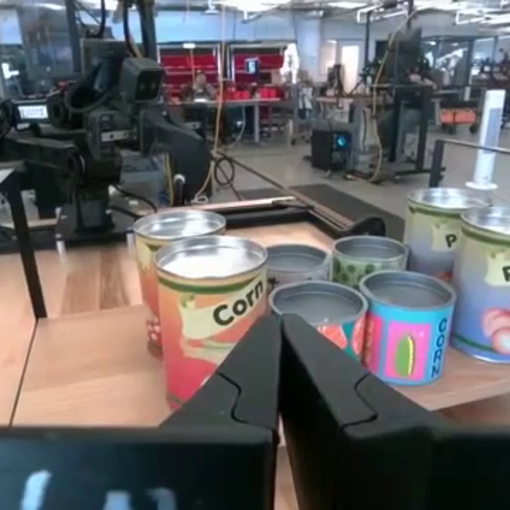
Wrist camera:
(1) The tall Corn can at pixel (213,278) sideways from the fingers: how far? A rough figure will do.
Solution: 0.02 m to the left
(2) How far ahead of the fingertips is the tall Corn can at pixel (213,278), measured along the gripper's pointing direction? A rough figure will do.
Solution: 0.14 m
